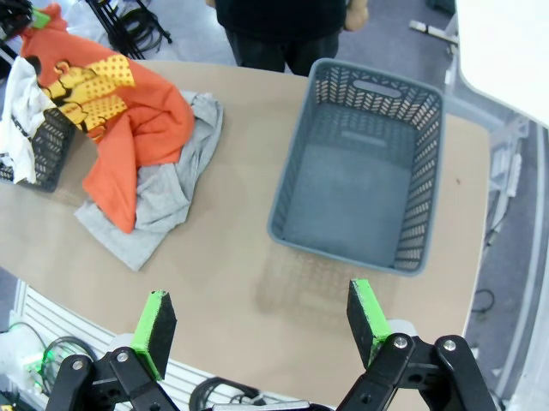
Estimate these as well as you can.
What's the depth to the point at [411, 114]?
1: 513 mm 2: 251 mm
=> 1
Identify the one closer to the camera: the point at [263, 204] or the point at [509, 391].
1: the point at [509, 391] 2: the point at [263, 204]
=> 2
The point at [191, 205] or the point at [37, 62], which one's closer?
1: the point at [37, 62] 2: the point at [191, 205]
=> 1
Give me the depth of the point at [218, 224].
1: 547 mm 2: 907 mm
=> 1
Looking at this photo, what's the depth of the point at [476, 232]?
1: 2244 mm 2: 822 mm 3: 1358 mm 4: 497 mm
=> 4
